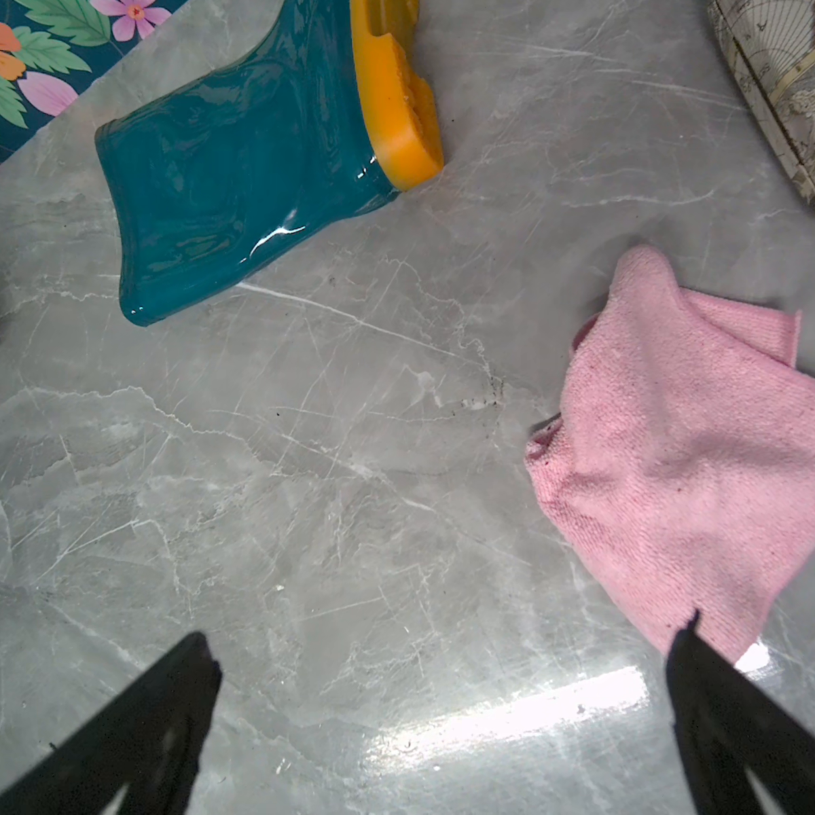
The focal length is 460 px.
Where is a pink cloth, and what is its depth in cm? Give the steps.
Pixel: (689, 456)
Edge pixels: (621, 609), (759, 307)
Size in pixels = √((759 - 621)² + (609 - 307)²) = 332 px
Physical size ≈ 17.0 cm
Depth = focal length · physical size / size in pixels = 460 · 17.0 / 332 = 23.6 cm
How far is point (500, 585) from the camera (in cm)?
28.4
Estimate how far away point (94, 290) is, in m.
0.42
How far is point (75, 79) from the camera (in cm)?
44.5
